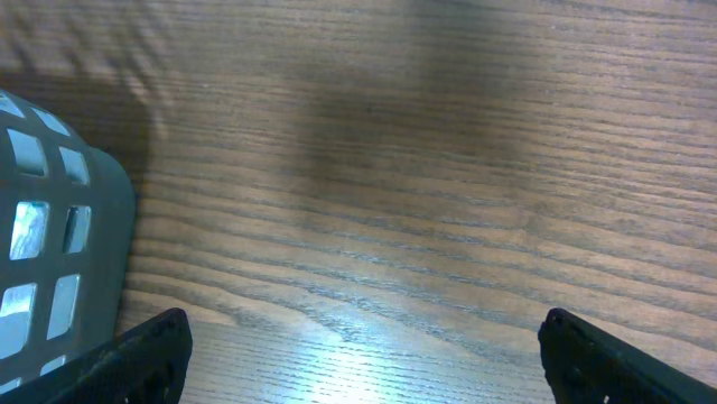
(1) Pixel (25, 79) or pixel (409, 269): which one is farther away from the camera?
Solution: pixel (25, 79)
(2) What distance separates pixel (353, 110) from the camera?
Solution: around 0.205 meters
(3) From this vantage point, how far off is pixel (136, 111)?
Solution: around 0.217 meters
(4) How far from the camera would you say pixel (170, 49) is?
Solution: around 0.218 meters
